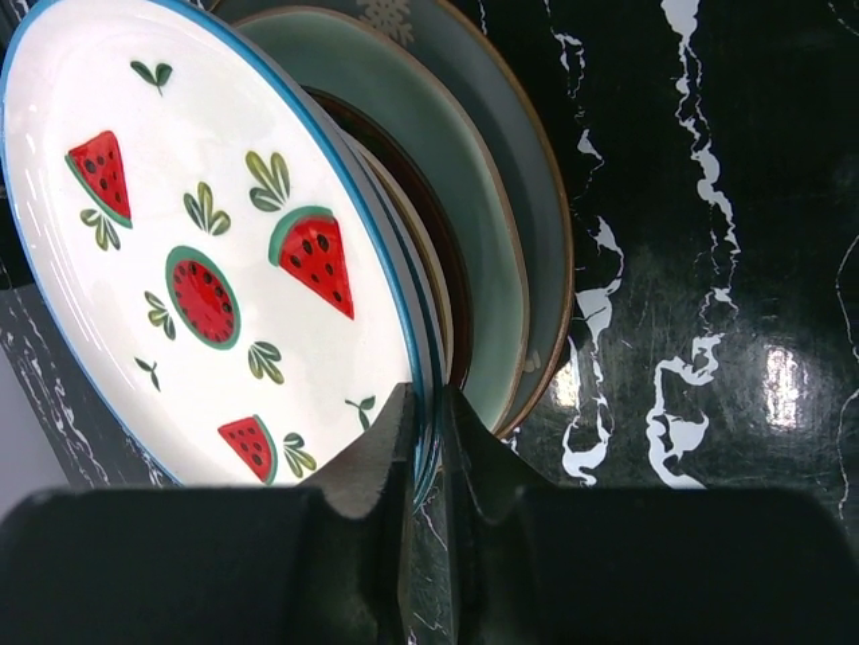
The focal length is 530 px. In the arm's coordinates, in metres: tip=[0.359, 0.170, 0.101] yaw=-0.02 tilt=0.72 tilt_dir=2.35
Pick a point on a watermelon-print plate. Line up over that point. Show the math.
Watermelon-print plate: at (224, 272)
Going straight down, the gripper lands at: (428, 396)
Error right in the image ~ -0.087 m
Error up in the image ~ 0.022 m
Image right, in the arm's axes = (cos(yaw), sin(yaw)) = (cos(-0.02), sin(-0.02)) = (1.000, -0.020)
Image up, in the arm's axes = (-sin(yaw), cos(yaw)) = (0.020, 1.000)
Move = error right * image right + error up * image up = -0.087 * (1.000, -0.020) + 0.022 * (0.020, 1.000) = (-0.087, 0.024) m
Target = tip + move = (0.359, 0.170) + (-0.087, 0.024) = (0.272, 0.194) m
Distance to move = sqrt((-0.087)**2 + 0.024**2) = 0.090 m
Lined up to begin with (within 0.02 m)? 0.090 >= 0.02, so no
